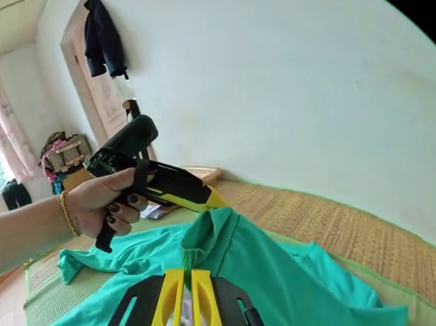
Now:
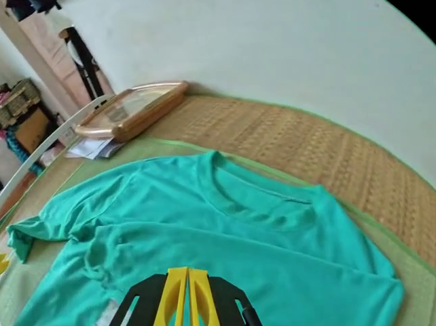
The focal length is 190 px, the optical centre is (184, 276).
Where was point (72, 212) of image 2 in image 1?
[124, 252]
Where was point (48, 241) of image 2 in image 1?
[98, 270]
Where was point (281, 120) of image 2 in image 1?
[289, 201]
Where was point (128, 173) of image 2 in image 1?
[173, 231]
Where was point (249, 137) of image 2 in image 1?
[264, 214]
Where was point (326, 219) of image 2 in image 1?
[317, 262]
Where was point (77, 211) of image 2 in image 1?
[129, 252]
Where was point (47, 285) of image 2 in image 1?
[93, 301]
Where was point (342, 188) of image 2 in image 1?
[332, 245]
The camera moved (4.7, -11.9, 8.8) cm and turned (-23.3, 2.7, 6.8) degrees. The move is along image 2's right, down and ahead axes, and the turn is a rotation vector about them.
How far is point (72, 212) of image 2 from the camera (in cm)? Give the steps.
Same point in image 1: (124, 252)
Lens distortion: too large to triangulate
Depth by eye ≈ 43.9 cm
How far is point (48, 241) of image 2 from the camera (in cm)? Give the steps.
Same point in image 1: (98, 270)
Lens distortion: too large to triangulate
Depth by eye ≈ 45.6 cm
